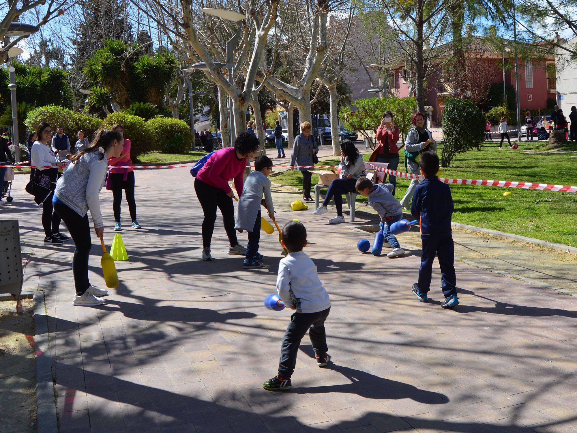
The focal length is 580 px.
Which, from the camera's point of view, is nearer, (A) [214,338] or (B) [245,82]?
(A) [214,338]

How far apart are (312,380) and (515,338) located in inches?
71.2

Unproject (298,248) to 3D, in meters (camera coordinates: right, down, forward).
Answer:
(0.07, 0.22, 4.05)

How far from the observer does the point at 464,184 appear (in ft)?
47.1

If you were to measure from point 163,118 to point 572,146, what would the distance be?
2041 cm

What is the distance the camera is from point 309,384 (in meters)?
4.05

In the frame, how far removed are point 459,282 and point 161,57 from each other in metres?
30.5

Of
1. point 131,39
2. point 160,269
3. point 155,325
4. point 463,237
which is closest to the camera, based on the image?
point 155,325

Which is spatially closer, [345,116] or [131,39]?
[345,116]

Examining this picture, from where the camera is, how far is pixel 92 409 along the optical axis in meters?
3.71

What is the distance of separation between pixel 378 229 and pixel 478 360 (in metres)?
5.40

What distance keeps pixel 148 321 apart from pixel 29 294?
1.71 m

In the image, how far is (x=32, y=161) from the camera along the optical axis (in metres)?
8.88

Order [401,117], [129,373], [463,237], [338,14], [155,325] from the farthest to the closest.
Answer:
[338,14] > [401,117] > [463,237] > [155,325] > [129,373]

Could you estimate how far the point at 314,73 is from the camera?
19.3m

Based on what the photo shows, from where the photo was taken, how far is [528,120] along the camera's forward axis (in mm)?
31277

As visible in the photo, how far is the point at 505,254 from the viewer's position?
25.1 ft

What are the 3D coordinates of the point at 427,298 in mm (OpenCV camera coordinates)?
(1389, 815, 5830)

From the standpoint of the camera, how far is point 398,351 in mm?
4575

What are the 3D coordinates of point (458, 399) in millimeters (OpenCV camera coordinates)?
(1091, 1175, 3742)

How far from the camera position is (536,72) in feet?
173

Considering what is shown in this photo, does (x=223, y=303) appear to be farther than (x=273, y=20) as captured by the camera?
No

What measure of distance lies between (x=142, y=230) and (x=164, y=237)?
2.67 ft
